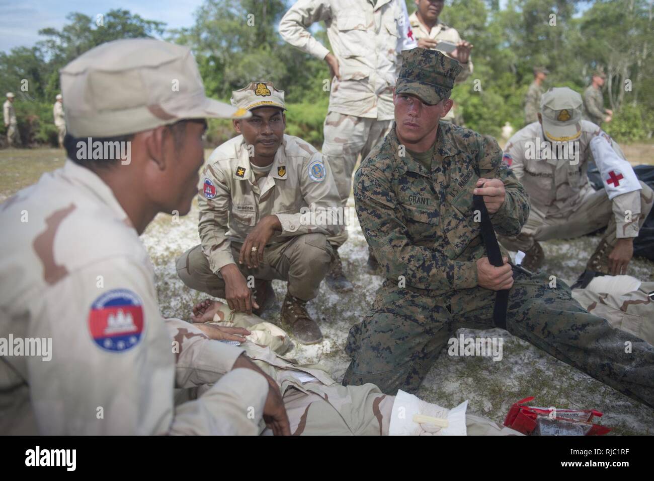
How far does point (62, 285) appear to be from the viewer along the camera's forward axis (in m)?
1.08

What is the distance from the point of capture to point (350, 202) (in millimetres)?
6453

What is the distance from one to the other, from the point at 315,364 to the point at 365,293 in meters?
1.61

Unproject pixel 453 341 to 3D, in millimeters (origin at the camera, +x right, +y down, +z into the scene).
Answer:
(803, 644, 3227)

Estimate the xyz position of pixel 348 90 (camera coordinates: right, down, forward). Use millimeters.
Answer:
(180, -1261, 4273)

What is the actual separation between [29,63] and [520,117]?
64.1 ft

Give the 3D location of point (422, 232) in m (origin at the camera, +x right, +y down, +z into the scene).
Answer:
(0.54, -0.04, 2.88)

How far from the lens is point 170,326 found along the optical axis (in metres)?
1.90

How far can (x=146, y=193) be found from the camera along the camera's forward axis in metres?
1.41

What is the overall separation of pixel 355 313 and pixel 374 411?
175 centimetres

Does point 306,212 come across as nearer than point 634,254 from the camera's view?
Yes

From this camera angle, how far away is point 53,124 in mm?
14180

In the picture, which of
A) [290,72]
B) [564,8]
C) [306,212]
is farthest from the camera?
[564,8]

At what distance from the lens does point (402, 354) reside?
8.68 feet

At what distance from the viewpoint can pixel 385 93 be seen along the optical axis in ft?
14.5

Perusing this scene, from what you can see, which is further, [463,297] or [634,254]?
[634,254]

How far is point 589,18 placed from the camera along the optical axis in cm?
2800

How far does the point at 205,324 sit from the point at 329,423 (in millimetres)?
956

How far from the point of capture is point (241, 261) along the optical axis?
3.21m

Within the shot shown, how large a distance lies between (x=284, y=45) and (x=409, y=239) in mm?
21069

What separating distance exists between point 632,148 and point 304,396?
16.2 metres
